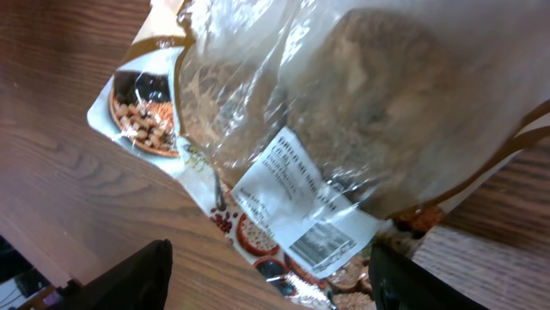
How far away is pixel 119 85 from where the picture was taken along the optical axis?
0.416 ft

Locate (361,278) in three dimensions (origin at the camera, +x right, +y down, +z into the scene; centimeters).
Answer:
(3.1, 4.3, 9.6)

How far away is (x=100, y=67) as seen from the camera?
0.188m

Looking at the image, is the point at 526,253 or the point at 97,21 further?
the point at 97,21

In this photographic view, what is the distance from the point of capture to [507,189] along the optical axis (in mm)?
88

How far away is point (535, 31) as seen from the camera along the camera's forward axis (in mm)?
74

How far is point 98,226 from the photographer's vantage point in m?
0.269

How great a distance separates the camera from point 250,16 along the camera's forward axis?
0.101 m

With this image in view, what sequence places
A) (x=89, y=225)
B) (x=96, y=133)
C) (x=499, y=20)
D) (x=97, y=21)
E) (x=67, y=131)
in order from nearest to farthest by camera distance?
(x=499, y=20)
(x=97, y=21)
(x=96, y=133)
(x=67, y=131)
(x=89, y=225)

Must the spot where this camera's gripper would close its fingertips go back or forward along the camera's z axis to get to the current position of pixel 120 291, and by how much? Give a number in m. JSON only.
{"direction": "back", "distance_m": 0.029}

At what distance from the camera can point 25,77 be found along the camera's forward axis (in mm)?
256

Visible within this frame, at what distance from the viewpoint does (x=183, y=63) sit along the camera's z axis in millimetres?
115

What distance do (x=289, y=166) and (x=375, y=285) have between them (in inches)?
1.87

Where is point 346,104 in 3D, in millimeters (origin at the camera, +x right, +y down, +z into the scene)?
(23, -15, 86)

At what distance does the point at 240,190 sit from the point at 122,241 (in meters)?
0.196

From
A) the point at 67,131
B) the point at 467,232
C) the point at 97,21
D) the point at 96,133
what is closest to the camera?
the point at 467,232

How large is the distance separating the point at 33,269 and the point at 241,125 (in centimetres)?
56.4

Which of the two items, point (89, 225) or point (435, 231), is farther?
point (89, 225)

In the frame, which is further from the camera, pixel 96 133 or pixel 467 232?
pixel 96 133

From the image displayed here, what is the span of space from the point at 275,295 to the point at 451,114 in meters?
0.136

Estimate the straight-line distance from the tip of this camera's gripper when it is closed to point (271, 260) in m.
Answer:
0.021

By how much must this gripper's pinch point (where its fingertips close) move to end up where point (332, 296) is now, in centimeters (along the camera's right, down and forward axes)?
(2.3, 1.9, 1.0)

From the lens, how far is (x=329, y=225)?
91mm

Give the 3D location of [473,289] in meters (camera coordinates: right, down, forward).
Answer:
(0.074, 0.051, 0.102)

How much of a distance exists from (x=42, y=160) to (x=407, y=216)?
14.10 inches

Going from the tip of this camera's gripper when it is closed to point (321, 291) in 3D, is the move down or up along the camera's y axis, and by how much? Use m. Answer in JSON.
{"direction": "down", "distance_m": 0.018}

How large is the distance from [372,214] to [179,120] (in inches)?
3.23
